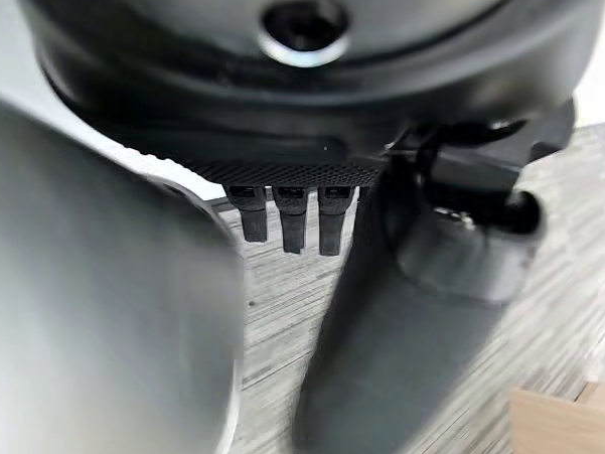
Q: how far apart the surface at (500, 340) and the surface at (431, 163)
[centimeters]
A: approx 120.6 centimeters
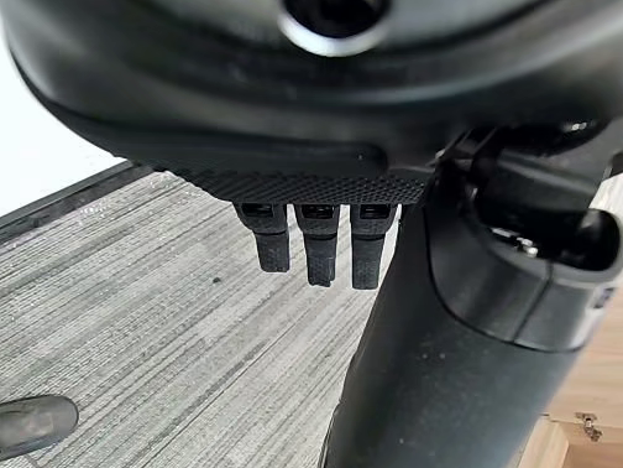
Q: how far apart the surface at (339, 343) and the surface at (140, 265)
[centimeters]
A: approx 40.1 centimeters
